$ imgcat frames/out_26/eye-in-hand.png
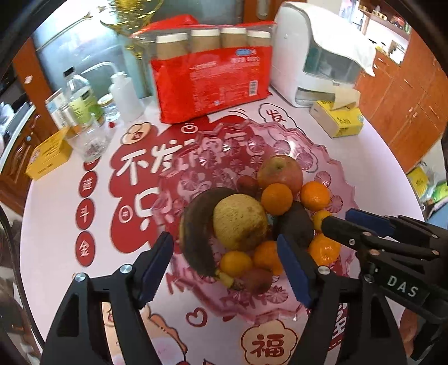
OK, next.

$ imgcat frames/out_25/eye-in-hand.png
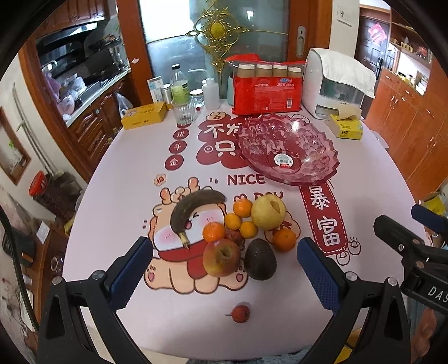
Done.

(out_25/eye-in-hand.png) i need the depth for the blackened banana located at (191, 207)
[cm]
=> 36.0
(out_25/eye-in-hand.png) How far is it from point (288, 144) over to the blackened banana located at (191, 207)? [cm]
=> 33.9
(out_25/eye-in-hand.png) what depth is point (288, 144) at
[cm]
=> 48.3
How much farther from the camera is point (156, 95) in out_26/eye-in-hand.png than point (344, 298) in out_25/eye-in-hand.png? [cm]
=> 25.4
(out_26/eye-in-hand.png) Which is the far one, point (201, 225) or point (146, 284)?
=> point (201, 225)
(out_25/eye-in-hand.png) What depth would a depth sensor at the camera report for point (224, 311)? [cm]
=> 25.1
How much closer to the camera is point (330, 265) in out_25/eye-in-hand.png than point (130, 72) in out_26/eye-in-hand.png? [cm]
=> 29.4
